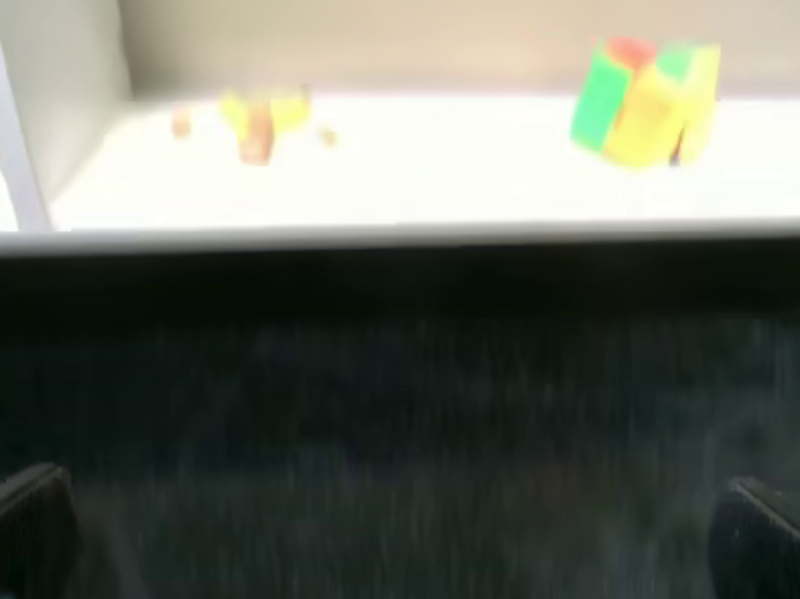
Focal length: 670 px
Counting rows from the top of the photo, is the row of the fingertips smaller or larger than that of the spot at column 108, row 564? smaller
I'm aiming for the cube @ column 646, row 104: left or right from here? right
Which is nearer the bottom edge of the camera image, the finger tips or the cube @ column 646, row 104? the finger tips
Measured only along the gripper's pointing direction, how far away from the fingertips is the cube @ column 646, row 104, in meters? 0.272
